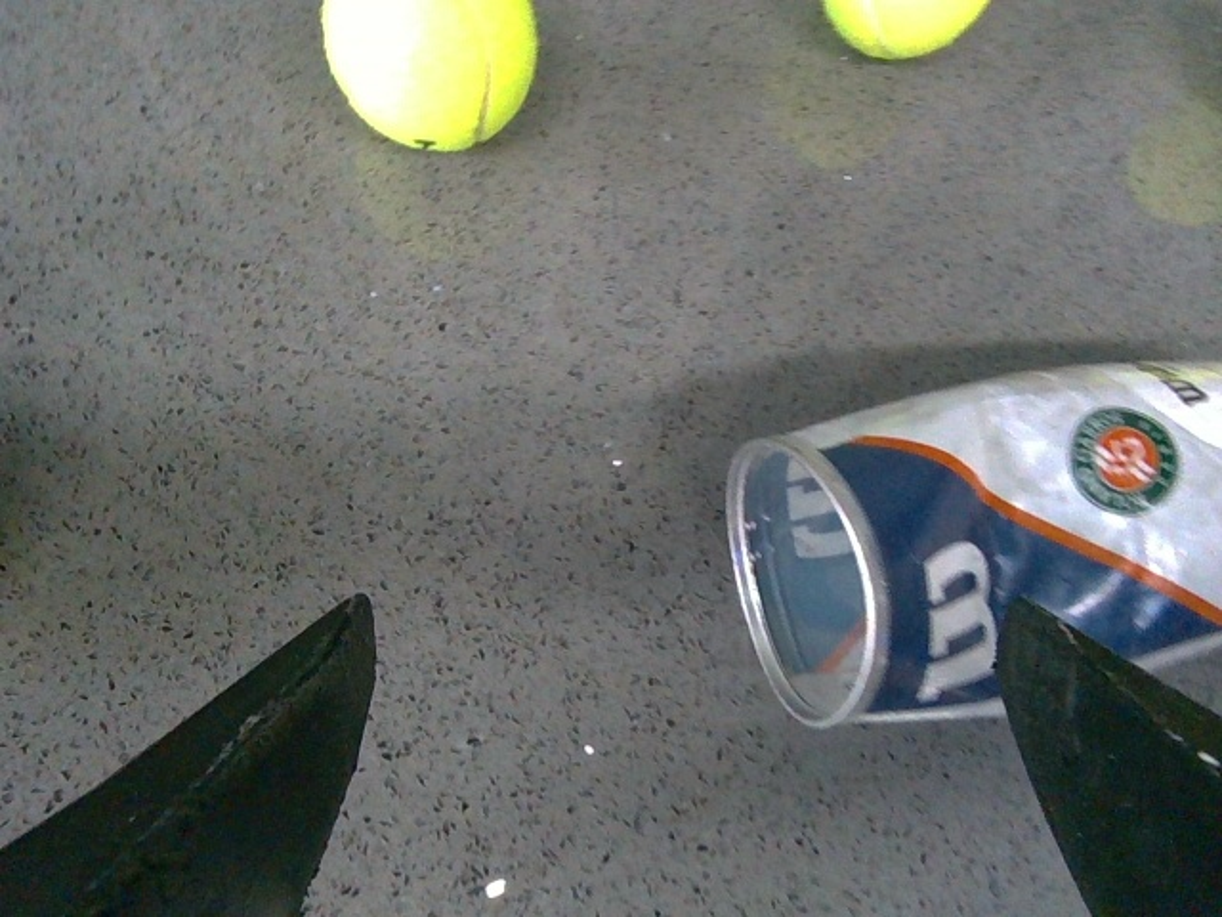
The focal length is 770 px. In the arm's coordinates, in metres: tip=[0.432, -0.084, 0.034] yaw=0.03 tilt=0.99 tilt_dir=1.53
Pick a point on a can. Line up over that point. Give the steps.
Can: at (892, 526)
Going straight down, the gripper lands at: (585, 743)
Offset right in the image ≈ 0.064 m
Offset up in the image ≈ 0.042 m
Image right, in the arm's axes = (cos(yaw), sin(yaw)) = (cos(0.03), sin(0.03)) = (1.000, 0.030)
Image up, in the arm's axes = (-sin(yaw), cos(yaw)) = (-0.030, 1.000)
Move = offset right × image right + offset up × image up = 0.064 × (1.000, 0.030) + 0.042 × (-0.030, 1.000) = (0.063, 0.044) m
Goal = tip + move = (0.432, -0.084) + (0.063, 0.044) = (0.495, -0.040) m
Length of the move = √(0.063² + 0.044²) = 0.077 m
Lined up to begin with (within 0.02 m)? 0.077 ≥ 0.02, so no
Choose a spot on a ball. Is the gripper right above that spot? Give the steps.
Ball: at (434, 71)
Going straight down, the gripper lands at: (585, 743)
Offset right in the image ≈ -0.057 m
Offset up in the image ≈ 0.178 m
Image right, in the arm's axes = (cos(yaw), sin(yaw)) = (cos(0.03), sin(0.03)) = (1.000, 0.030)
Image up, in the arm's axes = (-sin(yaw), cos(yaw)) = (-0.030, 1.000)
Move = offset right × image right + offset up × image up = -0.057 × (1.000, 0.030) + 0.178 × (-0.030, 1.000) = (-0.062, 0.176) m
Goal = tip + move = (0.432, -0.084) + (-0.062, 0.176) = (0.370, 0.092) m
Length of the move = √((-0.062)² + 0.176²) = 0.187 m
Lined up (within 0.02 m)? 0.187 ≥ 0.02, so no
